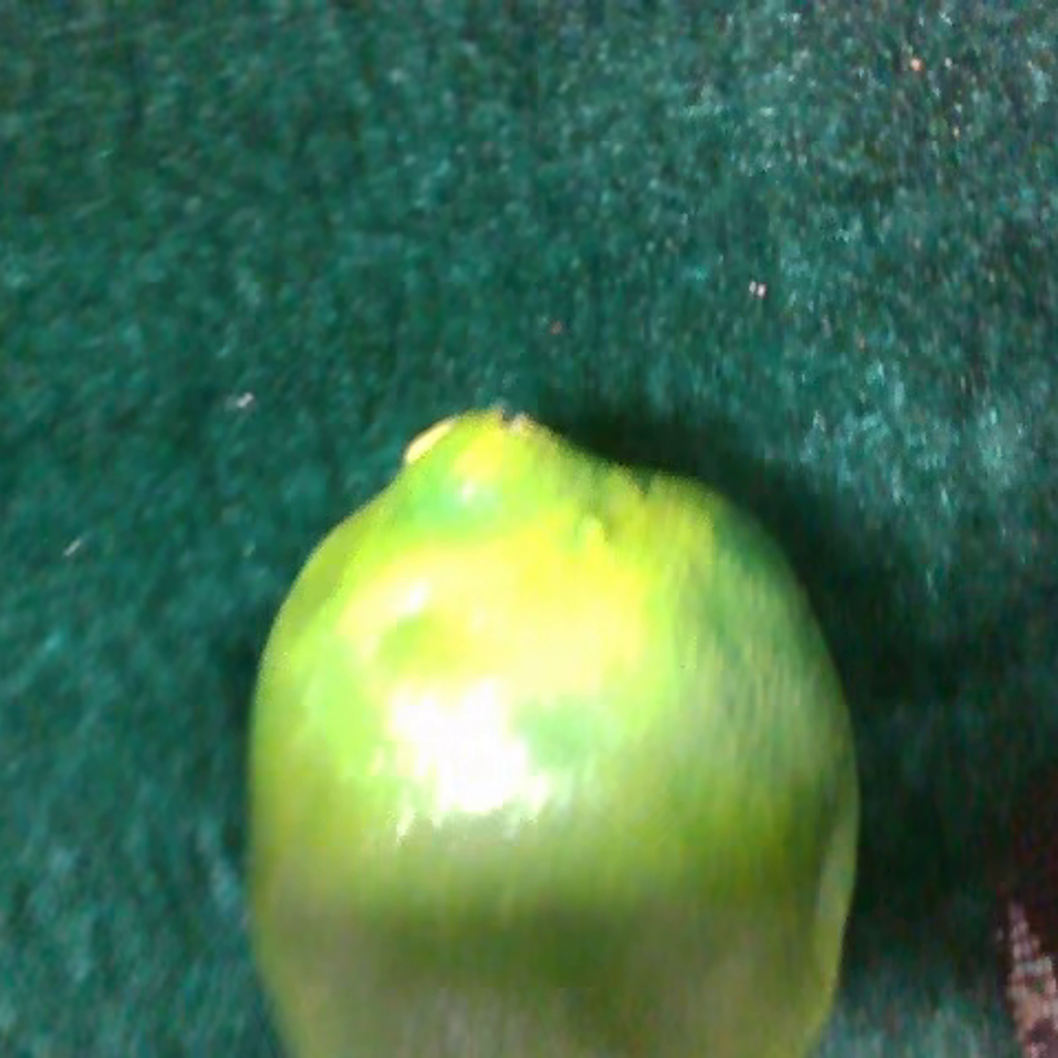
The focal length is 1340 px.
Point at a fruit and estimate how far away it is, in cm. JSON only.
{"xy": [556, 770], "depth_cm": 11.3}
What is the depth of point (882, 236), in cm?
15.9
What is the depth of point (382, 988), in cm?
11.8
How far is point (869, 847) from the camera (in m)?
0.175
